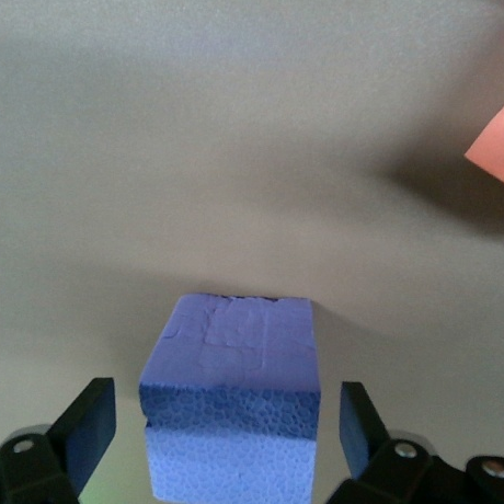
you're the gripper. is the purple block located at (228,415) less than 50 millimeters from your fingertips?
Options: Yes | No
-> Yes
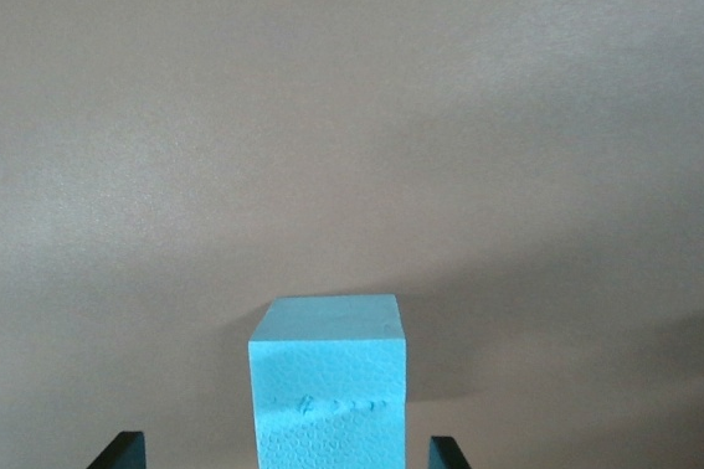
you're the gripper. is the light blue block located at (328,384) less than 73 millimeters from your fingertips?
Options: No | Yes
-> Yes
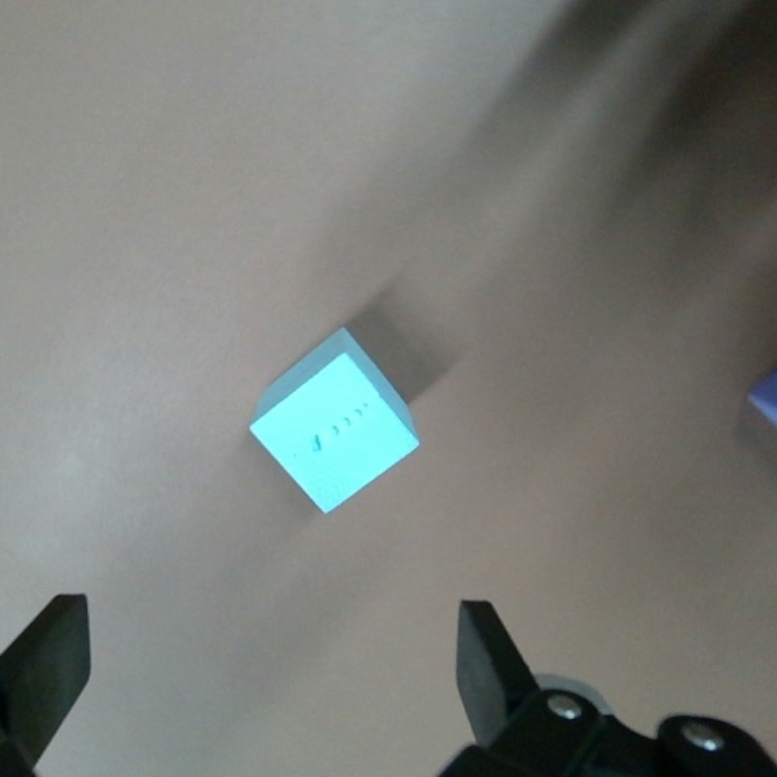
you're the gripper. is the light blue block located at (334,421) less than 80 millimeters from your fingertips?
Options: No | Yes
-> No
